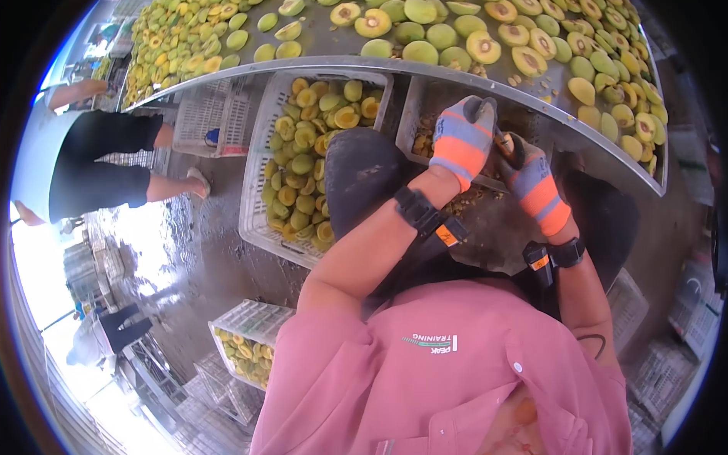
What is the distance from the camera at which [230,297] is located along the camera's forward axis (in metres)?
1.19

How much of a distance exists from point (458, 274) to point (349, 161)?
0.25 metres

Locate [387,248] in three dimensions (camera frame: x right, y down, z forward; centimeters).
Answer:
(2.9, 2.6, 29.2)

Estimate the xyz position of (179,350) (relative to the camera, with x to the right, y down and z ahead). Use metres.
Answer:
(-2.024, 1.284, 1.707)

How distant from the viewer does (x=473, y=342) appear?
0.590 feet

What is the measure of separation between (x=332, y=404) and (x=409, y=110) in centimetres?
52.8

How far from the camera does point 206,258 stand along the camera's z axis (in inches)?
46.88

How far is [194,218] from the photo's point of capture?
114.9 cm

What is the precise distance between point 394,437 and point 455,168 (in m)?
0.26

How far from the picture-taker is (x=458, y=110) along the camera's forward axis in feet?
0.80

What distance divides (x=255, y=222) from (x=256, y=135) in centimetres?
28.5

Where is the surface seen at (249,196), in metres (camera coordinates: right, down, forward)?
(-0.351, -0.099, 0.667)

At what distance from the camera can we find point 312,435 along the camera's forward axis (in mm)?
112

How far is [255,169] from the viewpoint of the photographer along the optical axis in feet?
2.15

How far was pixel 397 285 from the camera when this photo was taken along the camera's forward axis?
34.0cm

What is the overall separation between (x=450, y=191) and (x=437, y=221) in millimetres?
40

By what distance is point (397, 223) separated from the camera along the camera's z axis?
10.91 inches
